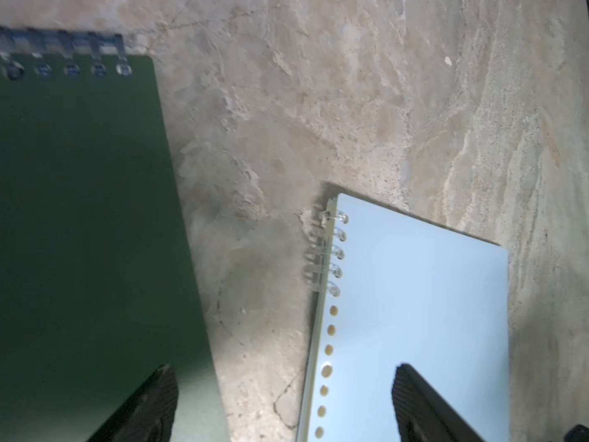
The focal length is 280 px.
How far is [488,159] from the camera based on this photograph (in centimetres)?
24.6

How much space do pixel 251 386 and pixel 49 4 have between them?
0.595 ft

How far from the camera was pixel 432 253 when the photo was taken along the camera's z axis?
0.661ft

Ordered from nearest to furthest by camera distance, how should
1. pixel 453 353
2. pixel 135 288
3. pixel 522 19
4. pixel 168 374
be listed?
pixel 168 374, pixel 135 288, pixel 453 353, pixel 522 19

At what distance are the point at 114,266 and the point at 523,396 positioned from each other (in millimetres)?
311

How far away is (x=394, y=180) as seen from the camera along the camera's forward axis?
0.192 meters

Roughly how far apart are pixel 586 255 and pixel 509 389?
191mm

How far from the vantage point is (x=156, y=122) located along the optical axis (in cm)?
12.3

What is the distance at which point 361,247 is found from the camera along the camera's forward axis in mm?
172

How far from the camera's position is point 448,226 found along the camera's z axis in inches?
8.37

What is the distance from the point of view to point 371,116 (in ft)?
0.617

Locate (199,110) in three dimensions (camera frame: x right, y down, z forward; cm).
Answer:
(-4.8, -5.1, 13.6)

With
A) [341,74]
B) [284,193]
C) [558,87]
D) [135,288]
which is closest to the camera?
[135,288]

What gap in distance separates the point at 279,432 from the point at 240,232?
0.096 m

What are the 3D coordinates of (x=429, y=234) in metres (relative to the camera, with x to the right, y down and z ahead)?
(0.095, 0.009, 0.202)

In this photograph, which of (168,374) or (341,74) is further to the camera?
(341,74)

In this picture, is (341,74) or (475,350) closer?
(341,74)

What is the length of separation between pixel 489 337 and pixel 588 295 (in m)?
0.180

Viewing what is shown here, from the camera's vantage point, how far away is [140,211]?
0.117 m

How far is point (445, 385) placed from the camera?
0.196 m

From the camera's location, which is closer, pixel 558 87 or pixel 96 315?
pixel 96 315

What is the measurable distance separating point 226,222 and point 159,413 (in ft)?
0.253

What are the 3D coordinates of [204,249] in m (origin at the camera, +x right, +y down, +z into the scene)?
(-0.043, 0.013, 0.131)
